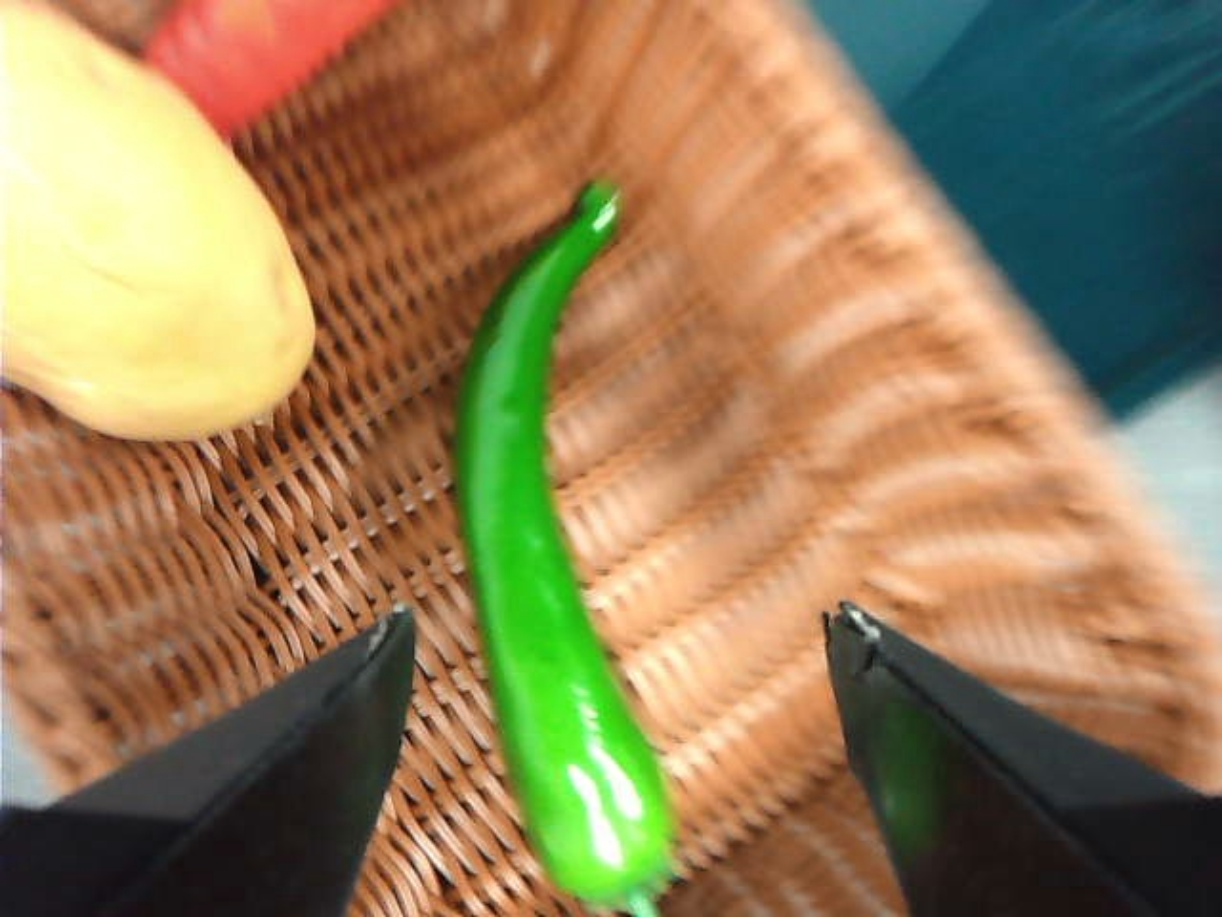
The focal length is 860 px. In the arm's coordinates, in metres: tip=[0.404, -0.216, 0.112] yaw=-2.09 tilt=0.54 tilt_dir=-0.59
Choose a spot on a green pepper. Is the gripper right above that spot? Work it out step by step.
Green pepper: at (535, 574)
Where the gripper would land: (612, 629)
Offset right in the image: about -0.017 m
Offset up in the image: about 0.012 m
Image right, in the arm's axes = (cos(yaw), sin(yaw)) = (cos(-2.09), sin(-2.09)) = (-0.496, -0.868)
Image up, in the arm's axes = (-sin(yaw), cos(yaw)) = (0.868, -0.496)
Move = offset right * image right + offset up * image up = -0.017 * (-0.496, -0.868) + 0.012 * (0.868, -0.496) = (0.019, 0.009) m
Target = tip + move = (0.404, -0.216) + (0.019, 0.009) = (0.423, -0.207) m
Length of the move = sqrt(0.019^2 + 0.009^2) = 0.021 m
Lined up (within 0.02 m)? 0.021 >= 0.02, so no
